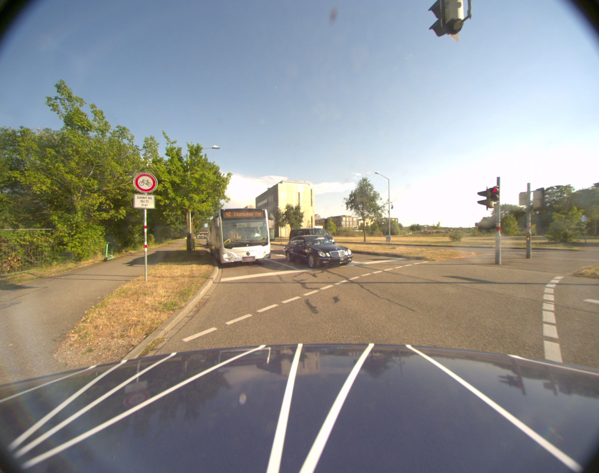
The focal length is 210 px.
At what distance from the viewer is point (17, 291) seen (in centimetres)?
635

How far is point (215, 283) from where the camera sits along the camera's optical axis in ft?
25.4

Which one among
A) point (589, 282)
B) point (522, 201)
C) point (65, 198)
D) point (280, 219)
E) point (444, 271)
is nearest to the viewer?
point (589, 282)

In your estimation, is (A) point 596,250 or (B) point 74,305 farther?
(A) point 596,250

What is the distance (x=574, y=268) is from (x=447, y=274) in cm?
485

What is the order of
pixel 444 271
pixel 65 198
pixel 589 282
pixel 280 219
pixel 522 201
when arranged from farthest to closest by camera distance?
pixel 280 219 > pixel 65 198 > pixel 522 201 > pixel 444 271 > pixel 589 282

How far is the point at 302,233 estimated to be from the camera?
56.5 feet

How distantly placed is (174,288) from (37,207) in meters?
12.0

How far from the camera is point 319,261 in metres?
9.05

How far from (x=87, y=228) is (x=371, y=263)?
15923 millimetres

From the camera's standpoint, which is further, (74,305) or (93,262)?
(93,262)

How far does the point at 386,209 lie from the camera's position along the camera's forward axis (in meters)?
33.9

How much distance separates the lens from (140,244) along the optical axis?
22.7 metres

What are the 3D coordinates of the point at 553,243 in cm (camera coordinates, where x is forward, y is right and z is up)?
(2135, 2564, -44)

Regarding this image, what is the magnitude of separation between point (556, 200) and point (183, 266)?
101 m

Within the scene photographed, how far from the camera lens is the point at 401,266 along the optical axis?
367 inches

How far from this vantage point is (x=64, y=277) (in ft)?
28.0

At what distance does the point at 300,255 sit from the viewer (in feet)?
32.6

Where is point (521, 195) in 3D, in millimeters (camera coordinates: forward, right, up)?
(9863, 10367, 2055)

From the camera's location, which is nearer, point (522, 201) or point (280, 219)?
point (522, 201)

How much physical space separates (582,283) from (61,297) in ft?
46.8

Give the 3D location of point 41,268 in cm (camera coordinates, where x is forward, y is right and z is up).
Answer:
(965, -1188, -138)

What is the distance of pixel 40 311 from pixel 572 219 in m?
36.6
